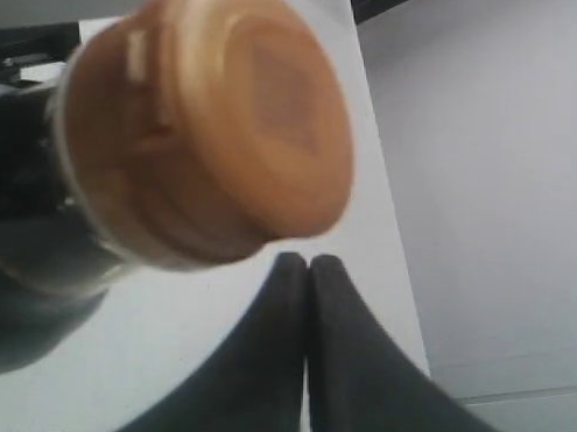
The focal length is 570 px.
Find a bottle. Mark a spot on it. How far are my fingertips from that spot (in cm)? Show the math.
Where the fingertips would meet: at (305, 301), depth: about 12.0 cm
Bottle: at (187, 146), depth: about 6.9 cm
Forward = object depth - fingertip depth = 6.9 - 12.0 = -5.1 cm
Right of the fingertips: about -1.4 cm
Down from the fingertips: about -3.2 cm
Total distance = sqrt(forward^2 + right^2 + down^2) = sqrt((-5.1)^2 + (-1.4)^2 + (-3.2)^2) = 6.2 cm
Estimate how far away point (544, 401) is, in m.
1.000
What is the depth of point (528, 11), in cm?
121.4
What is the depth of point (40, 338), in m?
0.125
